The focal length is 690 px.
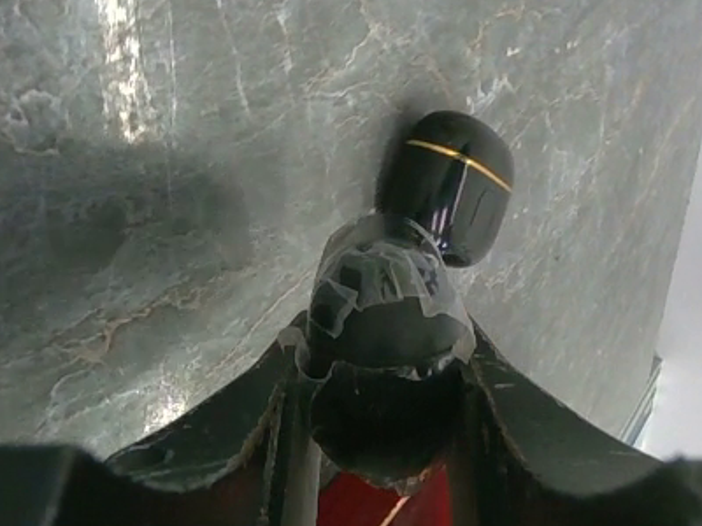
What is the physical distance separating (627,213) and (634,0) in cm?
15.7

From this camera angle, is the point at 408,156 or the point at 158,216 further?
the point at 408,156

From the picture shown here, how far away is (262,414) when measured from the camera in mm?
90

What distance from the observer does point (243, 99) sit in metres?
0.145

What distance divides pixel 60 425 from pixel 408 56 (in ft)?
0.416

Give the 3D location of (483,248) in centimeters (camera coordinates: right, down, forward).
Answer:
(4.2, -0.5, 21.4)

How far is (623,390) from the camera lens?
0.638m

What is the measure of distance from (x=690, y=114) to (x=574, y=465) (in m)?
0.567

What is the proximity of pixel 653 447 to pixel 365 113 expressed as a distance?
2.666ft

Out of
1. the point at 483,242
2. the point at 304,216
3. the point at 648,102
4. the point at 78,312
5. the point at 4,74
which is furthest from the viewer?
the point at 648,102

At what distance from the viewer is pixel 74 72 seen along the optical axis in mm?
113

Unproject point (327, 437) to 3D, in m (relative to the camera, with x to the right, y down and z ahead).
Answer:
(-0.004, 0.028, 0.111)

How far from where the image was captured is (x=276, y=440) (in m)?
0.085

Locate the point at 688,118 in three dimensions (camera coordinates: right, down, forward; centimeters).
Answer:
(28.1, -12.0, 54.9)

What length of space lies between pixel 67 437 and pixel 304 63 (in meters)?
0.093

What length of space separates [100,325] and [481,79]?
153mm

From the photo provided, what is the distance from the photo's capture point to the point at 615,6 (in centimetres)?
32.2

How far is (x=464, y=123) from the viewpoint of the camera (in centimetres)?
19.0

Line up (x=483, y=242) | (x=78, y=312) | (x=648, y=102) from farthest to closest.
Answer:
1. (x=648, y=102)
2. (x=483, y=242)
3. (x=78, y=312)

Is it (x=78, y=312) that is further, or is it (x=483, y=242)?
(x=483, y=242)

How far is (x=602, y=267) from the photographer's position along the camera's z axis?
440 mm

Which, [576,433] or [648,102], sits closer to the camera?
[576,433]

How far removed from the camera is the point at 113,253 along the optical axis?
0.130 meters
